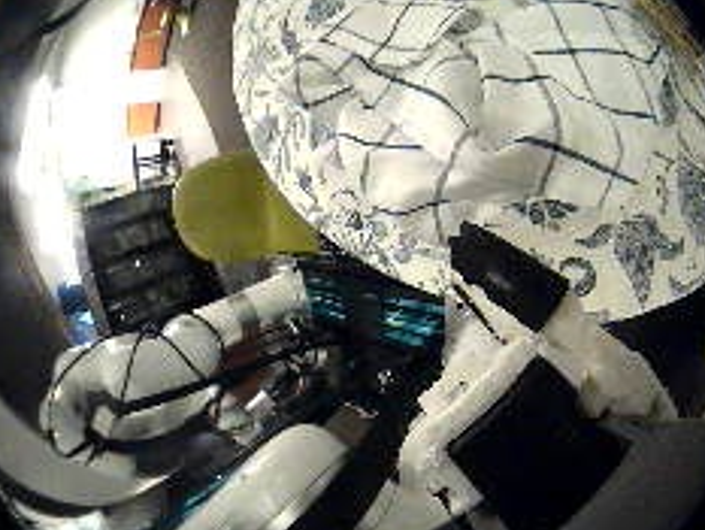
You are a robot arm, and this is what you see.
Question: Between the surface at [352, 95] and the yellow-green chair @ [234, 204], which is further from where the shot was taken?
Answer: The yellow-green chair @ [234, 204] is further away.

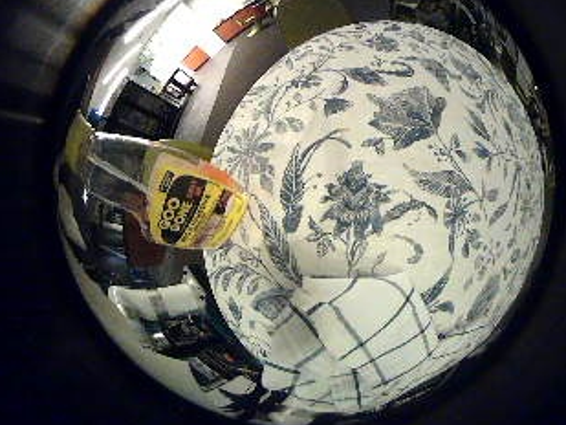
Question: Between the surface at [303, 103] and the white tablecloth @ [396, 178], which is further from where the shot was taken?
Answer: The surface at [303, 103] is further away.

